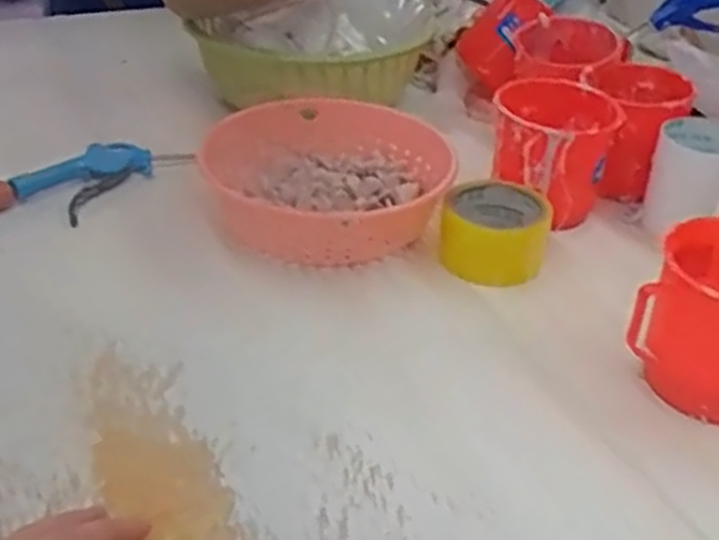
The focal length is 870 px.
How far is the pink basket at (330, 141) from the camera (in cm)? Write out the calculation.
Endpoints: (199, 172), (457, 172)
True size ≈ 24.5 cm
Size in pixels = 457 - 199 = 258 px
Distance = focal length * true size / size in pixels = 870 * 24.5 / 258 = 82.6 cm
